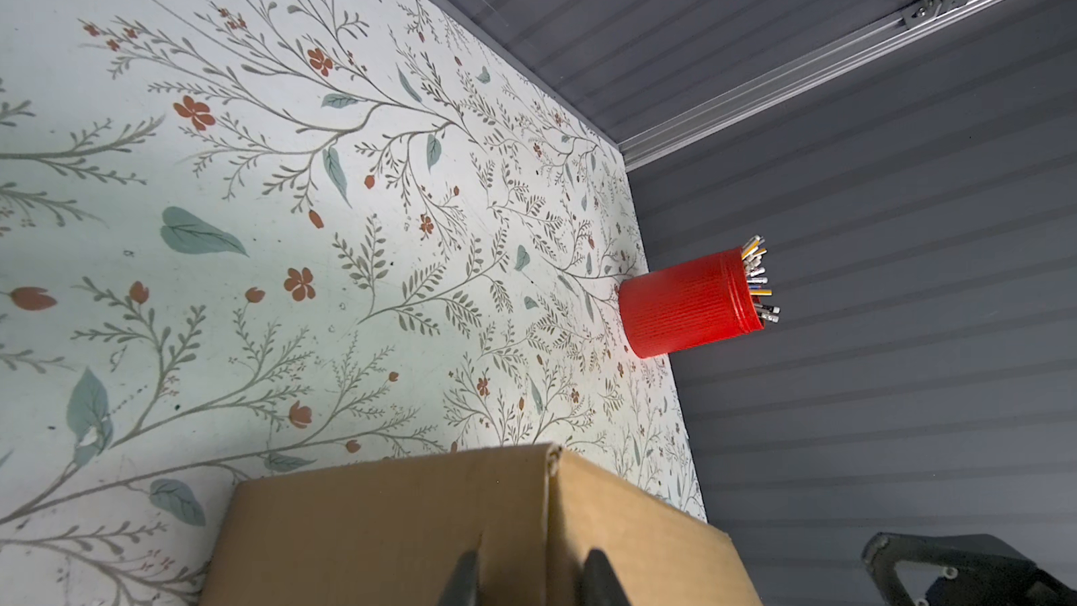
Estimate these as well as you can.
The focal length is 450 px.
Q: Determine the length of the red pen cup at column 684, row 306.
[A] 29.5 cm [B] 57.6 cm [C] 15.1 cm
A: C
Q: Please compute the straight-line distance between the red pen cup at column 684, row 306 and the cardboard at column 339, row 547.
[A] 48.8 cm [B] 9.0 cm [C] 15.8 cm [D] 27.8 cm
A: A
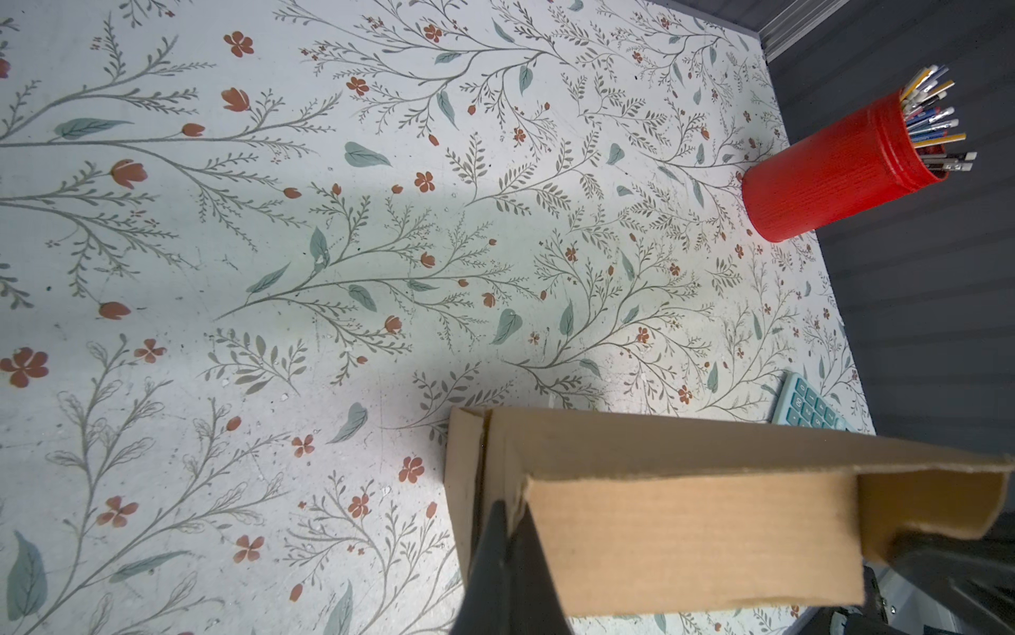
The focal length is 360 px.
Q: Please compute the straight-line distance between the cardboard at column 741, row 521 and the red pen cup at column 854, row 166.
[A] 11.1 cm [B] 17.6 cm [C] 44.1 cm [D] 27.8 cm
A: C
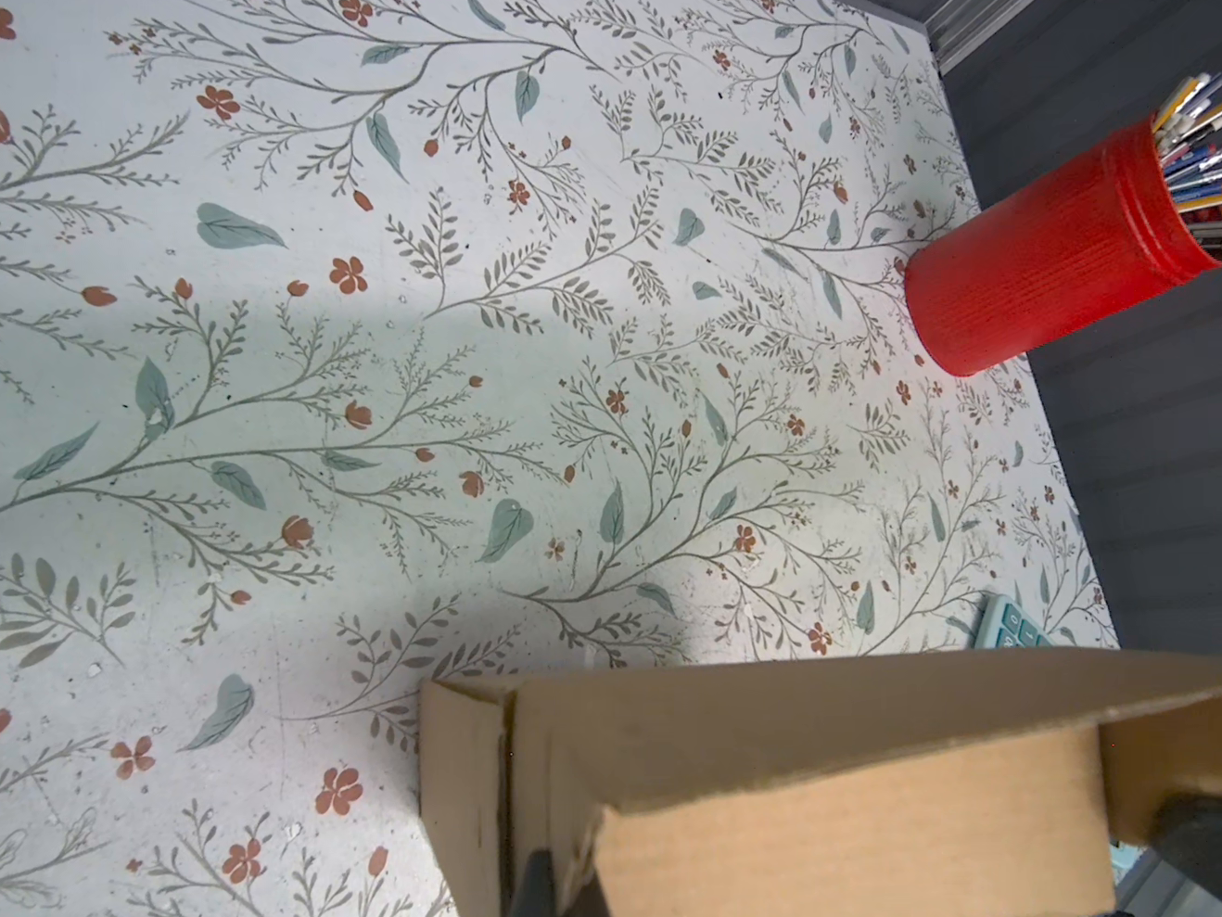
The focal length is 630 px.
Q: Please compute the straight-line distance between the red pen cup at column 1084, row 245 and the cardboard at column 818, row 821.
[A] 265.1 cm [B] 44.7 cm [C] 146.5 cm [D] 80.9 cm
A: B
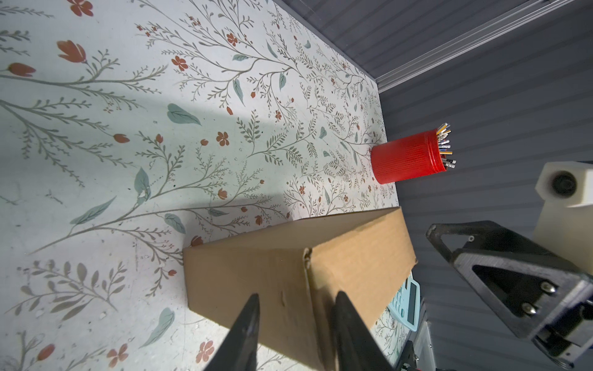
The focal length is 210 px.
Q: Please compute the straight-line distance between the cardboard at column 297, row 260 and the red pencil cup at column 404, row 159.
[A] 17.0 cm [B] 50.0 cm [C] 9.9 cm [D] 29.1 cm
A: B
